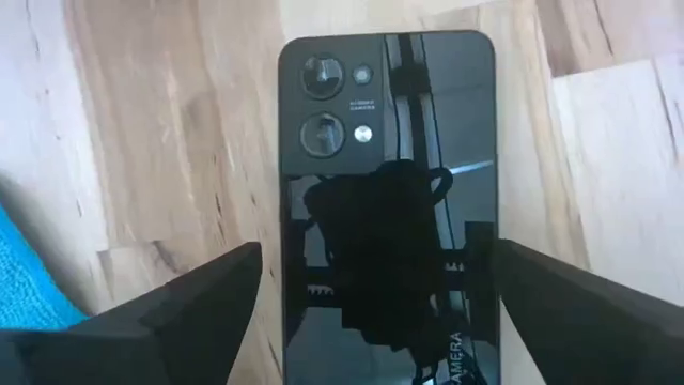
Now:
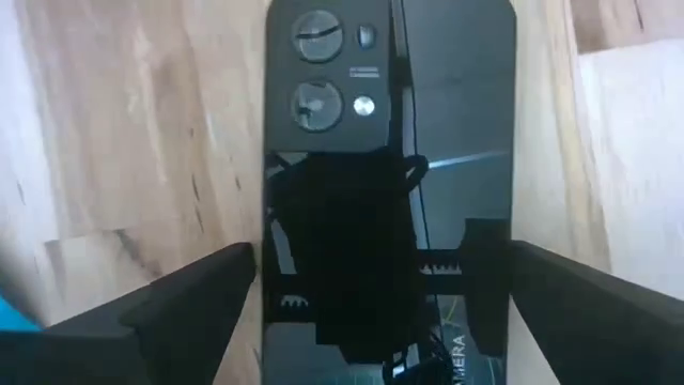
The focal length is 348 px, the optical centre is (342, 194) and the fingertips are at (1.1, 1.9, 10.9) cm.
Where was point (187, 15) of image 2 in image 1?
[209, 61]
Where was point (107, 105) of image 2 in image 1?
[146, 137]
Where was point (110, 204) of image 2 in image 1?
[148, 219]
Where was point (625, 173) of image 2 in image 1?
[598, 184]
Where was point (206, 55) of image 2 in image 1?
[225, 92]
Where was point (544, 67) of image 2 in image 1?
[521, 91]
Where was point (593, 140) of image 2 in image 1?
[568, 154]
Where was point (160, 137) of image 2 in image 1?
[188, 163]
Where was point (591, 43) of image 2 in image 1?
[563, 68]
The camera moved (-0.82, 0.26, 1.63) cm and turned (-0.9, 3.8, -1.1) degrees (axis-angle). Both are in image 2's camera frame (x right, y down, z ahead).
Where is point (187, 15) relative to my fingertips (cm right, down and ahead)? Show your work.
Same point in image 1: (209, 61)
Lens distortion: small
Without the rotation = (209, 61) rotated by (0.9, -3.8, 1.1) degrees = (184, 48)
Parallax in y = 48 - 15 = 33 px
Pixels from centre = 48 - 194 = -146 px
Depth = (focal length × move down - pixels from centre × move ahead) / parallax = (348 × 0.26 - (-146) × 1.63) / 33 = (90.48 - (-237.98)) / 33 = 328.46 / 33 = 10.0 cm
Right of the camera = (x - centre x) × depth / focal length = (187 - 342) × 10.0 / 348 = -4.5 cm
Down from the camera = (y - centre y) × depth / focal length = (15 - 194) × 10.0 / 348 = -5.1 cm
From the fingertips = (right, down, depth) - fingertips = (-4.5, -5.1, 10.0) - (1.1, 1.9, 10.9) = (-5.6, -7.0, -0.9) cm
Between the fingers? no
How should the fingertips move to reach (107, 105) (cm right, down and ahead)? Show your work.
Same point in image 1: (146, 137)
Lens distortion: small
Without the rotation = (146, 137) rotated by (0.9, -3.8, 1.1) degrees = (115, 125)
Parallax in y = 125 - 105 = 20 px
Pixels from centre = 125 - 194 = -69 px
Depth = (focal length × move down - pixels from centre × move ahead) / parallax = (348 × 0.26 - (-69) × 1.63) / 20 = (90.48 - (-112.47)) / 20 = 202.95 / 20 = 10.1 cm
Right of the camera = (x - centre x) × depth / focal length = (107 - 342) × 10.1 / 348 = -6.8 cm
Down from the camera = (y - centre y) × depth / focal length = (105 - 194) × 10.1 / 348 = -2.6 cm
From the fingertips = (right, down, depth) - fingertips = (-6.8, -2.6, 10.1) - (1.1, 1.9, 10.9) = (-7.9, -4.5, -0.8) cm
Between the fingers? no
